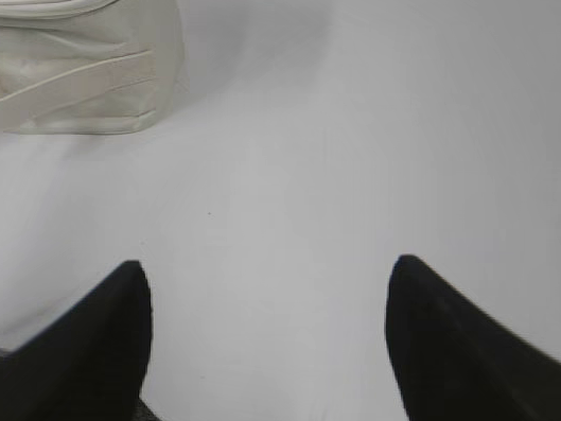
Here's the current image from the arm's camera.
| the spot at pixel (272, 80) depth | 46 cm |
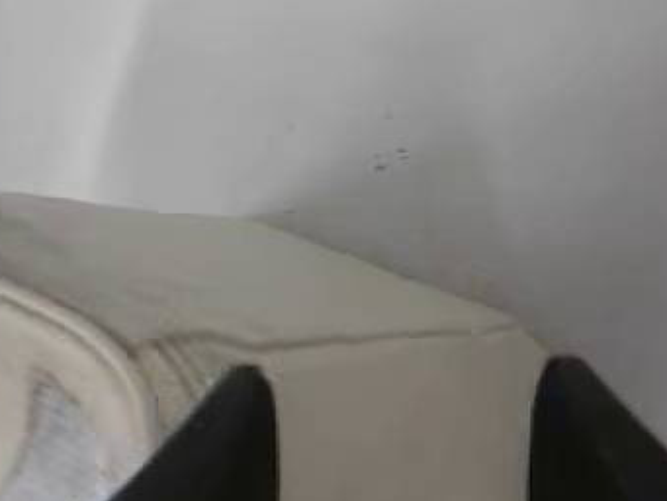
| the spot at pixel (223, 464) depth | 9 cm |
